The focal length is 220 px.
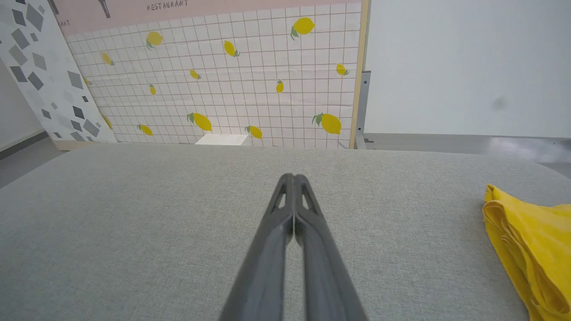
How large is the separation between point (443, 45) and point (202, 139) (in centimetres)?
105.9

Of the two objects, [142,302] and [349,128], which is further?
[349,128]

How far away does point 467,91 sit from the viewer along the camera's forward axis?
88.1 centimetres

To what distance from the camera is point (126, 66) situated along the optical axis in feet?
3.088

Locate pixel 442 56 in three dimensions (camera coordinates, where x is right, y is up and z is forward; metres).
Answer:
(0.602, 0.398, 0.835)

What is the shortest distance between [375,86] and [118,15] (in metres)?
1.076

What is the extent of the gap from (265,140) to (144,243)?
2.542ft

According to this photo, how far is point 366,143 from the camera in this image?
109.0cm

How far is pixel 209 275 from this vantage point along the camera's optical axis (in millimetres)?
216

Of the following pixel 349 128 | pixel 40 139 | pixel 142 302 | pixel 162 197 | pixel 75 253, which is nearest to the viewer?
pixel 142 302

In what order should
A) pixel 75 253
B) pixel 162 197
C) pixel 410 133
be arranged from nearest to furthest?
pixel 75 253
pixel 162 197
pixel 410 133

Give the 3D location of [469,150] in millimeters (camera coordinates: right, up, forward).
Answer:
(851, 40, 1009)

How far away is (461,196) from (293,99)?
2.247 ft

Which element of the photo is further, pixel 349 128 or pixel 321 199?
pixel 349 128

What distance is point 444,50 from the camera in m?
0.823

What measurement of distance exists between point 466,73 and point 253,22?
33.14 inches

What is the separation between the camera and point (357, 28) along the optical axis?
71.2 centimetres

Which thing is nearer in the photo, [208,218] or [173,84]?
[208,218]

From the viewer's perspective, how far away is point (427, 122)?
0.980m

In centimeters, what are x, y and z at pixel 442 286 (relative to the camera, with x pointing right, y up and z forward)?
(13.9, -11.3, 19.2)

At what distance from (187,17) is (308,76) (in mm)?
492

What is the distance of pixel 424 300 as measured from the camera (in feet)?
0.602

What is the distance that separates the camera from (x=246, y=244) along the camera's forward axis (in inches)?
9.56
